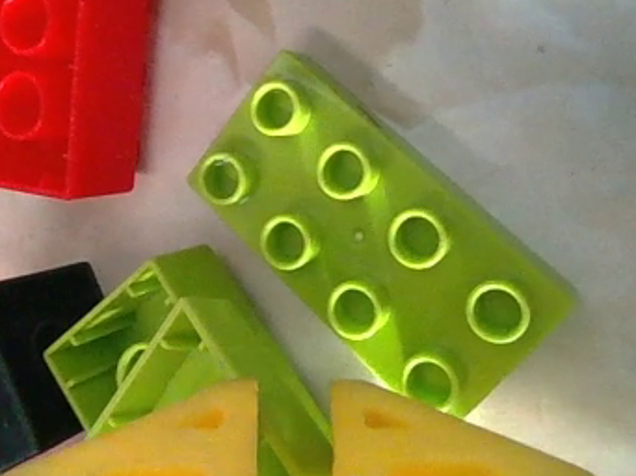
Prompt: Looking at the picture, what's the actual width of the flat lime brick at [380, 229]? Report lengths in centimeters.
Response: Approx. 3 cm.

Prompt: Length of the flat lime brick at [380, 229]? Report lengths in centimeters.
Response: Approx. 6 cm.

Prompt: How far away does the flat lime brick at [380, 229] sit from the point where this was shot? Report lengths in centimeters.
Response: Approx. 12 cm.

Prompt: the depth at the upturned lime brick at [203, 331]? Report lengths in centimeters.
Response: Approx. 12 cm.

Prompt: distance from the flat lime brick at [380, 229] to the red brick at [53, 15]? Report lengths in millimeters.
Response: Approx. 71 mm.

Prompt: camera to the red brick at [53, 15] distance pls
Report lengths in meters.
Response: Approx. 0.13 m.

